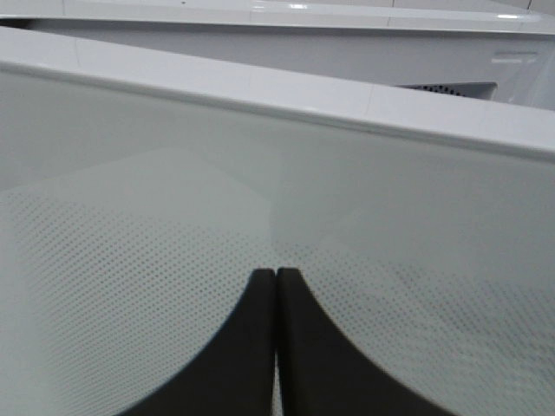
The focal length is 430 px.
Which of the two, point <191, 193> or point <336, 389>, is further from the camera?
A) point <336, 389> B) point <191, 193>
B) point <191, 193>
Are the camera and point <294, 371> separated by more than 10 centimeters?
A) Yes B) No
B) No
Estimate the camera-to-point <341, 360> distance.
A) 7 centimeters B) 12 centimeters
A) 7 centimeters
